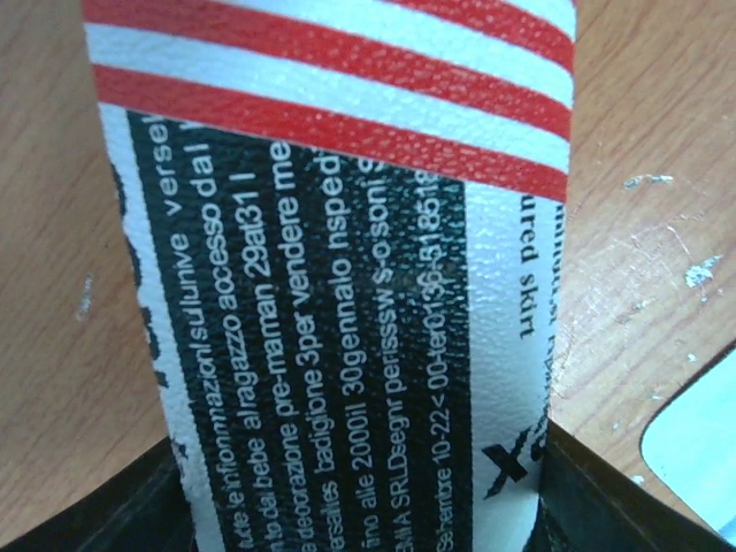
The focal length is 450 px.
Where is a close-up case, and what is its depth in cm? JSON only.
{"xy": [346, 286], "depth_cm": 5.3}
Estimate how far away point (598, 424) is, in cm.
10.9
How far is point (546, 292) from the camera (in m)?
0.06
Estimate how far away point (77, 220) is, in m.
0.09
